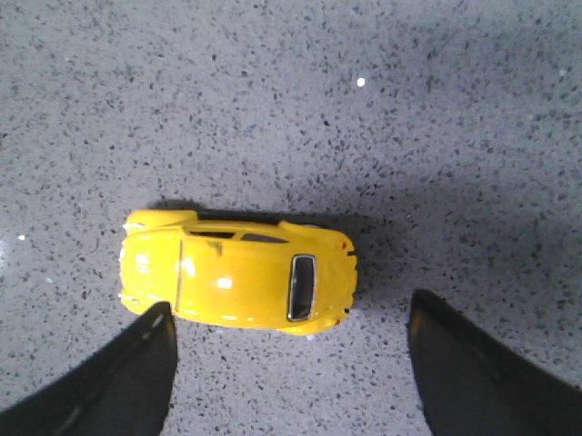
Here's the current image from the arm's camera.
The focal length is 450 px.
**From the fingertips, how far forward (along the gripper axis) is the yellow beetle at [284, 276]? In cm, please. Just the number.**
5.4

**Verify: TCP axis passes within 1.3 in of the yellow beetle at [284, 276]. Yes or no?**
yes

